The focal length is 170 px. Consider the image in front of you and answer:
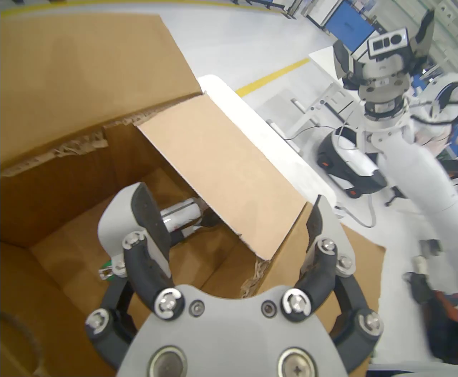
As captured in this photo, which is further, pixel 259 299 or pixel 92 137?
pixel 92 137

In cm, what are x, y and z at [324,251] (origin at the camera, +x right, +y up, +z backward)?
(4.2, -3.0, -7.9)

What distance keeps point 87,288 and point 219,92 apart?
55.9cm

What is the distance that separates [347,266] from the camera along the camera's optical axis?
0.076 meters

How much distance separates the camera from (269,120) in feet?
5.659

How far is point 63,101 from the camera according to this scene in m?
0.145

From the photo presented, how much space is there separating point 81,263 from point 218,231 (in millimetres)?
214

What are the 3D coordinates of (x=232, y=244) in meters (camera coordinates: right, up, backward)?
(-0.003, -0.111, -0.334)

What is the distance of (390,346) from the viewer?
1.306 metres

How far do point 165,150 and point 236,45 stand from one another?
2783 mm

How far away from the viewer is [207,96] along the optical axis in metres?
0.257

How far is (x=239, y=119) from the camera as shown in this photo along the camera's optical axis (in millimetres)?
519

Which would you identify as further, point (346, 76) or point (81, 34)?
point (346, 76)

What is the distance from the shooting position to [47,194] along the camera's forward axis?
0.174 meters

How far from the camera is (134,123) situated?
7.61 inches

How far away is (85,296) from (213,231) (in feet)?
0.684
